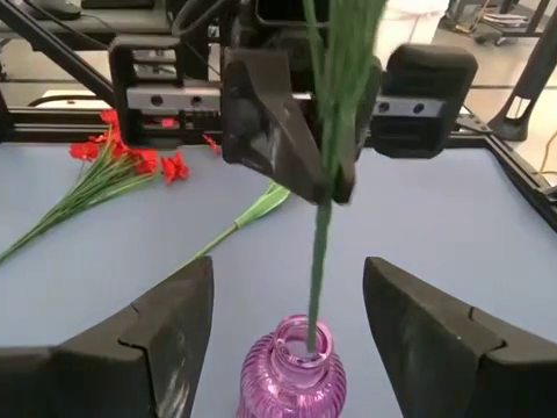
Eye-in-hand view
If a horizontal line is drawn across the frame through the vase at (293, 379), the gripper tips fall above it.
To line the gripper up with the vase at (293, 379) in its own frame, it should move 0.9 cm right and 9.2 cm down.
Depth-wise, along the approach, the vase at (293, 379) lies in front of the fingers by 5.3 cm.
